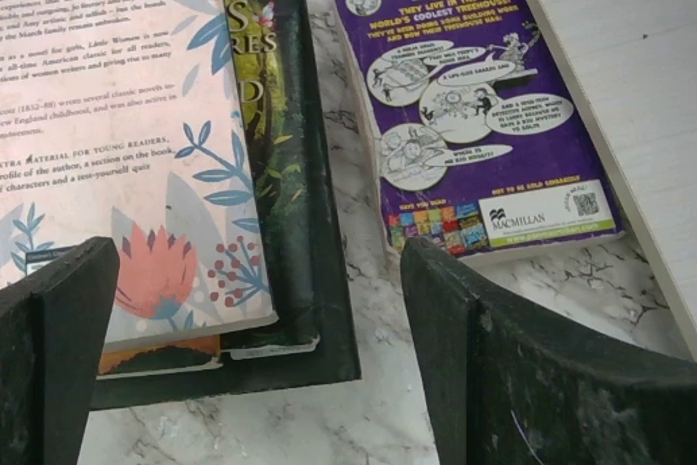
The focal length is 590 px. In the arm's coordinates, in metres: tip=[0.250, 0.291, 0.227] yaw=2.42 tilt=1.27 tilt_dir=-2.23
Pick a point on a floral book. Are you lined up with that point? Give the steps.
Floral book: pixel (57, 139)
Where the gripper would land if lowered straight down: (307, 306)
Gap right in the picture ≈ -0.077 m
Gap up in the picture ≈ 0.052 m
Picture right, in the arm's axes = (cos(yaw), sin(yaw)) = (cos(2.42), sin(2.42)) = (-0.751, 0.661)
Picture up, in the arm's axes = (-sin(yaw), cos(yaw)) = (-0.661, -0.751)
Move = gap right × picture right + gap up × picture up = -0.077 × (-0.751, 0.661) + 0.052 × (-0.661, -0.751) = (0.023, -0.090) m
New position = tip + move = (0.250, 0.291) + (0.023, -0.090) = (0.273, 0.201) m
Distance to move = √(0.023² + (-0.090)²) = 0.093 m
Lined up (within 0.02 m)? 0.093 ≥ 0.02, so no
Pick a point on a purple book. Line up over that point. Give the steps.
Purple book: pixel (494, 186)
Where the gripper would land if lowered straight down: (307, 306)
Gap right in the picture ≈ 0.094 m
Gap up in the picture ≈ 0.079 m
Picture right, in the arm's axes = (cos(yaw), sin(yaw)) = (cos(2.42), sin(2.42)) = (-0.751, 0.661)
Picture up, in the arm's axes = (-sin(yaw), cos(yaw)) = (-0.661, -0.751)
Move = gap right × picture right + gap up × picture up = 0.094 × (-0.751, 0.661) + 0.079 × (-0.661, -0.751) = (-0.123, 0.003) m
New position = tip + move = (0.250, 0.291) + (-0.123, 0.003) = (0.127, 0.294) m
Distance to move = √((-0.123)² + 0.003²) = 0.123 m
Lined up before the move (within 0.02 m)? 0.123 ≥ 0.02, so no
